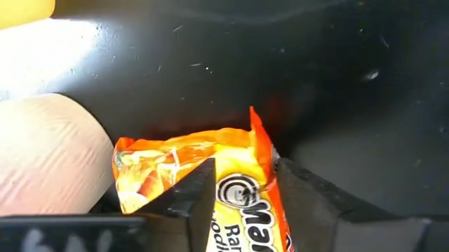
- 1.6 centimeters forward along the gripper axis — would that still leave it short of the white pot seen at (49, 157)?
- Yes.
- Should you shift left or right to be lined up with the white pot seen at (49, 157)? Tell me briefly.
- For the white pot seen at (49, 157), it's left.
